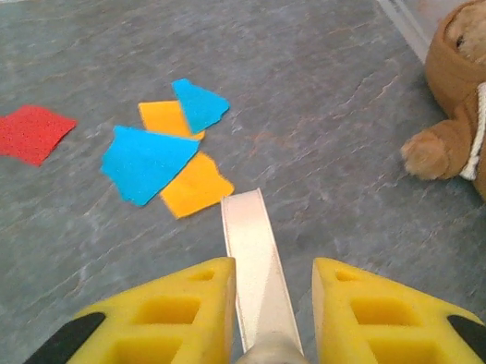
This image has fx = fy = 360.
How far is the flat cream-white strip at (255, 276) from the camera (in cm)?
16.5
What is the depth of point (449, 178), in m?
0.323
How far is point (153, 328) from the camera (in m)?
0.060
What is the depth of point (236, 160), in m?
0.320
